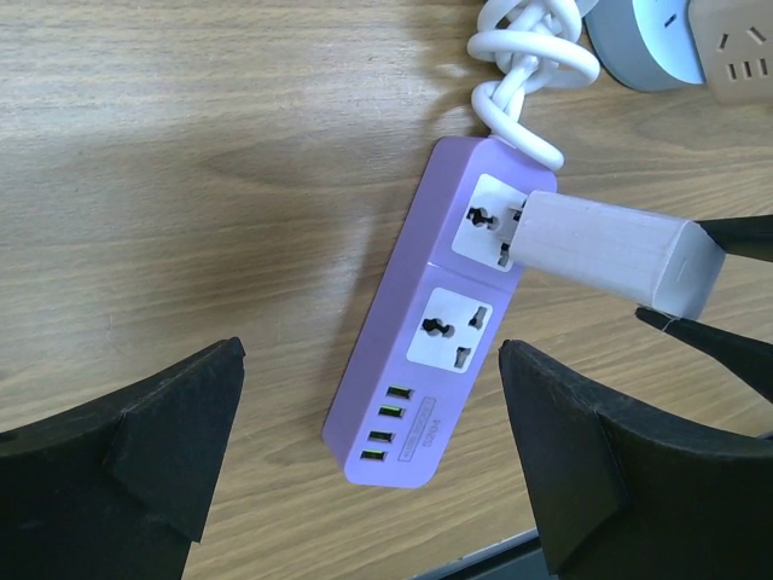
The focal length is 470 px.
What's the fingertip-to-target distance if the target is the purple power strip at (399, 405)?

~64 mm

